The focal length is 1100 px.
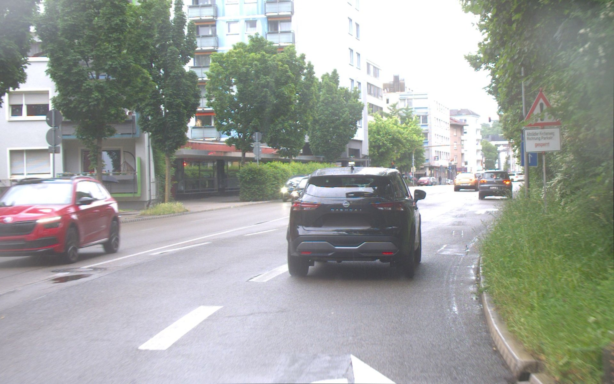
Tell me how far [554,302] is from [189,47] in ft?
132

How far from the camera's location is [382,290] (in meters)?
14.4

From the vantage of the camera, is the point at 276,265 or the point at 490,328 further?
the point at 276,265

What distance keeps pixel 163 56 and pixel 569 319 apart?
42.6 metres

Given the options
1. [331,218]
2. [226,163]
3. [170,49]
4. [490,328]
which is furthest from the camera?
[226,163]

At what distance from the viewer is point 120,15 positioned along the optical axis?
131 ft

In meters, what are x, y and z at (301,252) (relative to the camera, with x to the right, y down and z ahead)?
(-0.05, 0.87, 14.86)

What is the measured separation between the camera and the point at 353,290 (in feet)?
47.9

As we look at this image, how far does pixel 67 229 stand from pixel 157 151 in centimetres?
3421

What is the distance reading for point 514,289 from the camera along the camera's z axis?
10913mm

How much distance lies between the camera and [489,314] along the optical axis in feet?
38.1

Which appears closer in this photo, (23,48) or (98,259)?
(98,259)

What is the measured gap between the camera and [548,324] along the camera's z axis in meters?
8.19

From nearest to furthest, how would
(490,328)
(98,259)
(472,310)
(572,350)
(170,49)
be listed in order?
(572,350)
(490,328)
(472,310)
(98,259)
(170,49)

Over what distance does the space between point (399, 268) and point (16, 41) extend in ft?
54.7

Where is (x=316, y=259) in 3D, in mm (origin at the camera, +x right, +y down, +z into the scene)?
(162, 968, 14928)

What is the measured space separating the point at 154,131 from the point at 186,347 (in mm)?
43346

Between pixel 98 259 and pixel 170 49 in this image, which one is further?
pixel 170 49

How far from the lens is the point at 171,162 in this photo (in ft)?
189

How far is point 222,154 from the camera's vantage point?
6960cm

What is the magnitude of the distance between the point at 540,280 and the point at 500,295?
41 centimetres

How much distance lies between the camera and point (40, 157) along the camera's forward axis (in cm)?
5217

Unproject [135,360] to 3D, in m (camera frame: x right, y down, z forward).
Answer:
(-1.36, 1.38, 8.82)
